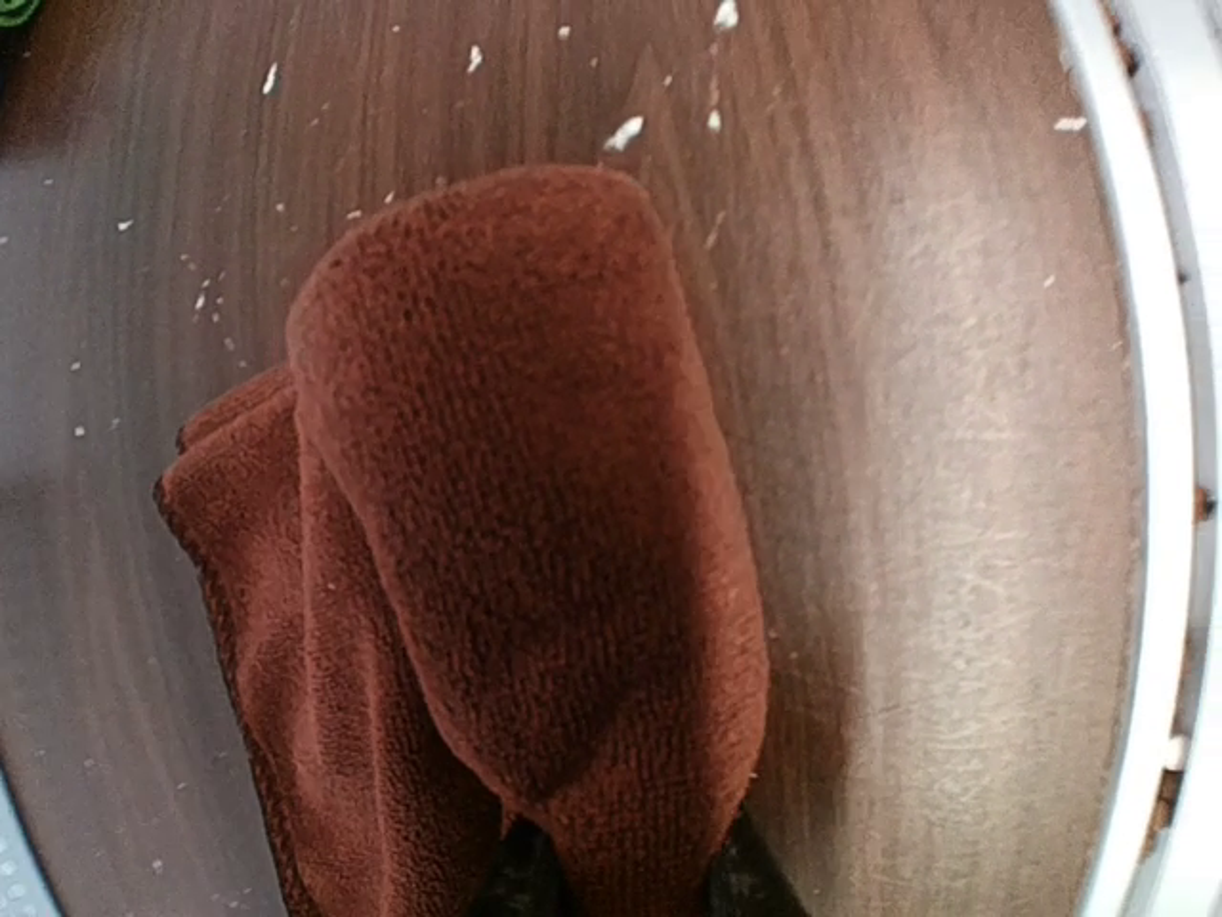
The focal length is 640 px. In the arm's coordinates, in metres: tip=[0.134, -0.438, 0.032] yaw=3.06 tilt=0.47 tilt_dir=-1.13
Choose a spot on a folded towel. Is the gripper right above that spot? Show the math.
Folded towel: at (535, 554)
Spot straight below the gripper: (634, 810)
Error right in the picture ≈ -0.010 m
Error up in the picture ≈ 0.043 m
Picture right, in the arm's axes = (cos(yaw), sin(yaw)) = (cos(3.06), sin(3.06)) = (-0.997, 0.082)
Picture up, in the arm's axes = (-sin(yaw), cos(yaw)) = (-0.082, -0.997)
Move = error right · picture right + error up · picture up = -0.010 · (-0.997, 0.082) + 0.043 · (-0.082, -0.997) = (0.006, -0.044) m
Goal = tip + move = (0.134, -0.438) + (0.006, -0.044) = (0.140, -0.482) m
Length of the move = √(0.006² + (-0.044)²) = 0.044 m
Lined up (within 0.02 m)? 0.044 ≥ 0.02, so no
